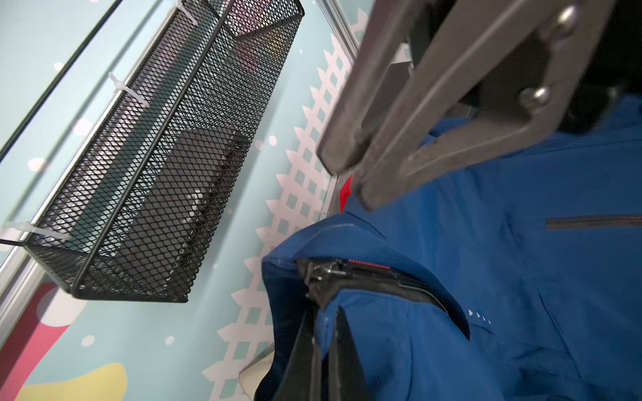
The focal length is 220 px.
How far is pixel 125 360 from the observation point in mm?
305

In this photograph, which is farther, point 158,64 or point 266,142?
point 266,142

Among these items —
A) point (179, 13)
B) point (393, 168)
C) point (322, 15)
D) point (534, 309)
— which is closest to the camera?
point (393, 168)

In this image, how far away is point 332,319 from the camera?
79 mm

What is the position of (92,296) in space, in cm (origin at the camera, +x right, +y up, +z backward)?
(-15.2, -6.3, -14.7)

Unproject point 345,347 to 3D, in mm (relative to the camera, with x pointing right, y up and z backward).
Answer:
(7, -45, -72)

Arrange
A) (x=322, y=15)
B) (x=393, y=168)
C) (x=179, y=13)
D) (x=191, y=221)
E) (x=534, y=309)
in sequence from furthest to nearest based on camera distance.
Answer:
(x=322, y=15), (x=179, y=13), (x=534, y=309), (x=191, y=221), (x=393, y=168)

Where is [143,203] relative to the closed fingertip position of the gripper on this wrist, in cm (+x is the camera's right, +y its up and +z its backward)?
(-13.8, 4.4, -7.6)

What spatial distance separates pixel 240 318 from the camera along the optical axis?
0.44 metres

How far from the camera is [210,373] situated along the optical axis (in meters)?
0.39

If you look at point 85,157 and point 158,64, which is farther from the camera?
point 158,64

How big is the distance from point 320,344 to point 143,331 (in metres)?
0.38

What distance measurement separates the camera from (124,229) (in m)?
0.16

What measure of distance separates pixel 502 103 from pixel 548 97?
11 mm

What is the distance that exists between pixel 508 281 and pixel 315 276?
0.955 ft

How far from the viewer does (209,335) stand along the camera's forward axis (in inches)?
15.46

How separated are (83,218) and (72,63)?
172 millimetres

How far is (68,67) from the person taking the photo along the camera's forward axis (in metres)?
0.26

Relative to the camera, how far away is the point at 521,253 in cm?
27.1

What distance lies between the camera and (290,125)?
0.53 meters

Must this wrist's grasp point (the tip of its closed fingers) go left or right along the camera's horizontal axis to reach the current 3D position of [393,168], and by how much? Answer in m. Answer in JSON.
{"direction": "right", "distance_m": 0.019}

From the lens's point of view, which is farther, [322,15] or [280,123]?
[322,15]

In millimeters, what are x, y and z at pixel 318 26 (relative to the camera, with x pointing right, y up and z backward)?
(-14, 420, -597)

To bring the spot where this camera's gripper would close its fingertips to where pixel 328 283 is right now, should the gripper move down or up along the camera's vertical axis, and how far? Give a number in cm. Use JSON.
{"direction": "up", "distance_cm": 1.8}

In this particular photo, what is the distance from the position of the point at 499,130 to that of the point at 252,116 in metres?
0.24

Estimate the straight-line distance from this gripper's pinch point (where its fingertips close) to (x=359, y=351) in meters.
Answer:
0.02

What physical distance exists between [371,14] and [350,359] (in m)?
0.10
